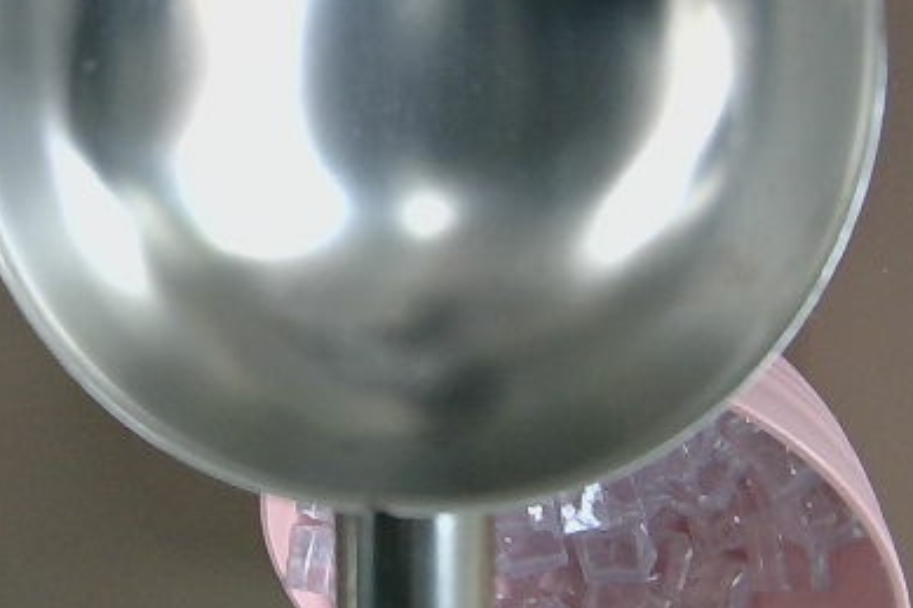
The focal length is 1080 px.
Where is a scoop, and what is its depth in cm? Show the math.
Pixel: (418, 80)
Edges: (10, 289), (817, 289)
Size in the image = 817 - 10 = 807 px
Real size ≈ 9.9 cm
Depth = focal length · real size / size in the image = 1080 · 9.9 / 807 = 13.2 cm
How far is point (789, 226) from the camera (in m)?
0.134
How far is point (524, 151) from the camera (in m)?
0.137
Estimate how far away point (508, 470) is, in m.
0.122
